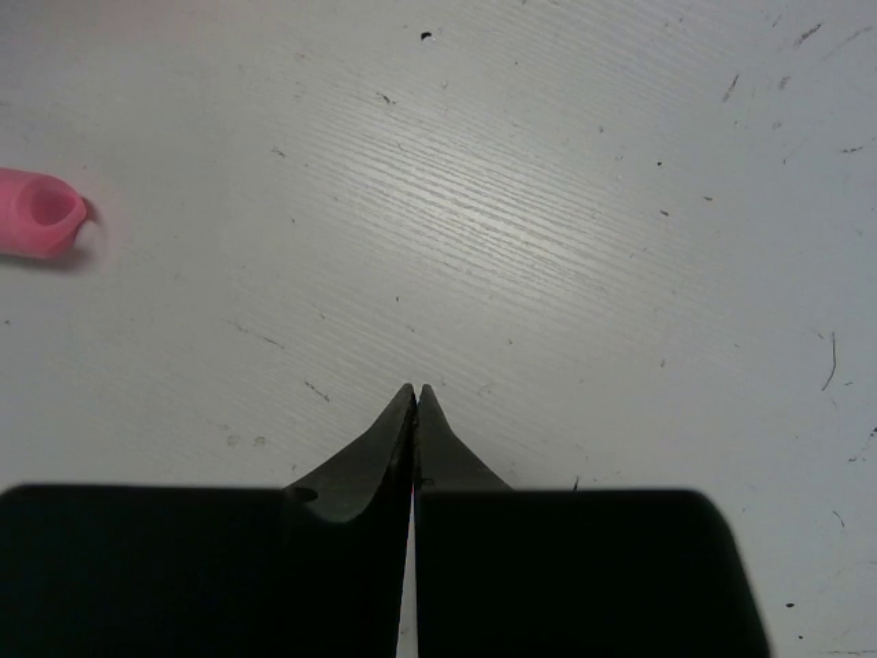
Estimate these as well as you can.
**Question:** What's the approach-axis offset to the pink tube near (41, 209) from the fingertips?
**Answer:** 13.0 centimetres

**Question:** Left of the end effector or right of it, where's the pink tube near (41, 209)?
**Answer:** Left

